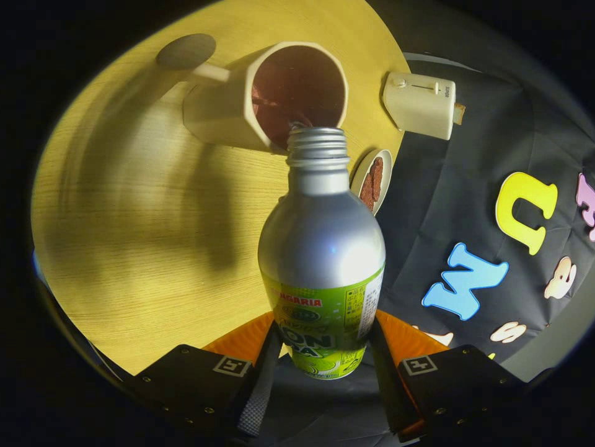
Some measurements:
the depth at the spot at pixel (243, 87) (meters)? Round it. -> 0.08 meters
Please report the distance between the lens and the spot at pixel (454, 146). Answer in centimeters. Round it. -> 54 centimeters
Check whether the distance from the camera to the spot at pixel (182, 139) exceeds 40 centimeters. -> No
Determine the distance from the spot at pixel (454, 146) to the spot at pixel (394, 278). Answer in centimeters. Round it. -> 66 centimeters
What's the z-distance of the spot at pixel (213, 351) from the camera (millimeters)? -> 81 millimeters
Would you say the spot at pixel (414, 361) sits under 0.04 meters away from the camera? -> No
